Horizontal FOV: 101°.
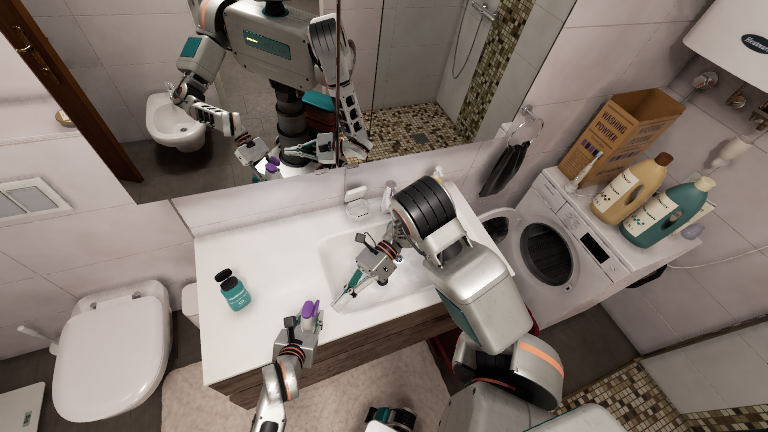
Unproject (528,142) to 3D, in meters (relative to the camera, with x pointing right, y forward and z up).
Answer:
(0.615, 1.353, 0.313)

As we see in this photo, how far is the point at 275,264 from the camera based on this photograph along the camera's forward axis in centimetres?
111.7

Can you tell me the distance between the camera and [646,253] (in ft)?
4.406

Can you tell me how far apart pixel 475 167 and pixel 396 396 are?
1230 millimetres

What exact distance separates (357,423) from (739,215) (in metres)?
1.984

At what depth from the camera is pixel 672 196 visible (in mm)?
1182

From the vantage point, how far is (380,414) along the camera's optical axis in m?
1.271

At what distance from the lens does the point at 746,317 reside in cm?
145.5

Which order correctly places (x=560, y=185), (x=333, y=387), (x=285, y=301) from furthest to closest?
(x=333, y=387) → (x=560, y=185) → (x=285, y=301)

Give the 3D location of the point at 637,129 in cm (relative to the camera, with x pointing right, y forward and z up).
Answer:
(100.6, 126.2, 34.3)

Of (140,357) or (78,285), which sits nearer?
(140,357)

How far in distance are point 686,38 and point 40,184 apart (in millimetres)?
2170

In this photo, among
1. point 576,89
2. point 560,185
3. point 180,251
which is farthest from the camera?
point 560,185

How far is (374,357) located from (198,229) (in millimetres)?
898

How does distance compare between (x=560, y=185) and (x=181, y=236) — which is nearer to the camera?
(x=181, y=236)

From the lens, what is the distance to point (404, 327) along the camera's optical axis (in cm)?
123.4

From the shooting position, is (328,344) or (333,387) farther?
(333,387)

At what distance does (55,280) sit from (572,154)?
229.4 cm

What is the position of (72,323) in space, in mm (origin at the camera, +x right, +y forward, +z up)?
(-1275, 1302, -440)

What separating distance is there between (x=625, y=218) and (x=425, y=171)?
95.5cm

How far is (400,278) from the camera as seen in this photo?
1249 millimetres

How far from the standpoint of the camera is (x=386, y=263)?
842 mm

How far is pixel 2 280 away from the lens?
3.863ft
